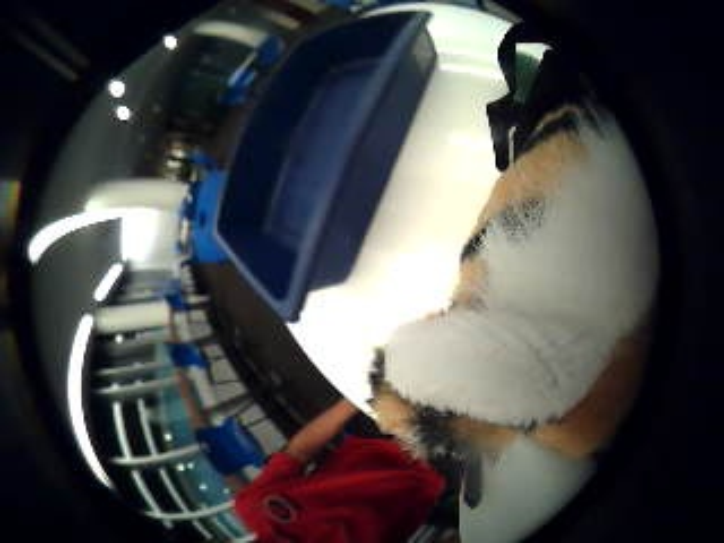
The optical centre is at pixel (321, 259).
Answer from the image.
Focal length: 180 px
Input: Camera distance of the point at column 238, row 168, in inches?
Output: 9.4
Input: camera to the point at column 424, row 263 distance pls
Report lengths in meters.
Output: 0.169
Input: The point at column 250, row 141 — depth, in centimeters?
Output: 22.8
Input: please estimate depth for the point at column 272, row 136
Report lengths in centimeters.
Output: 24.4
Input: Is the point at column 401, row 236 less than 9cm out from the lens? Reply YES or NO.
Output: NO
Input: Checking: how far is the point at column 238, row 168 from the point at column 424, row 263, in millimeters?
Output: 289
